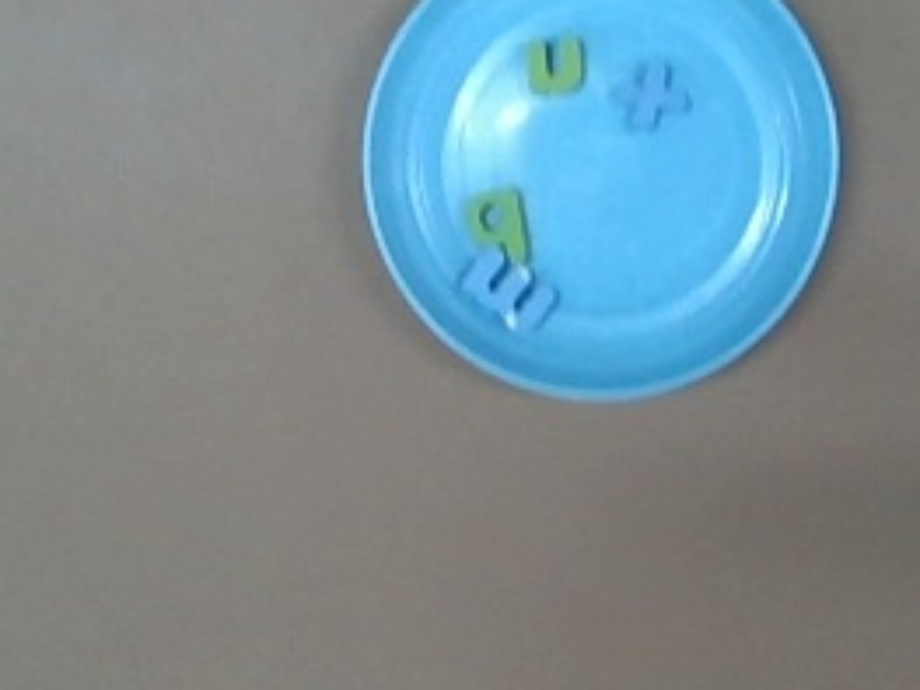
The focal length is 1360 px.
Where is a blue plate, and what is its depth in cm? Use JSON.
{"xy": [603, 127], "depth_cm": 58.6}
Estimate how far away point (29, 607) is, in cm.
62.6
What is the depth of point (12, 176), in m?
0.600
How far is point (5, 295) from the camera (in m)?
0.607
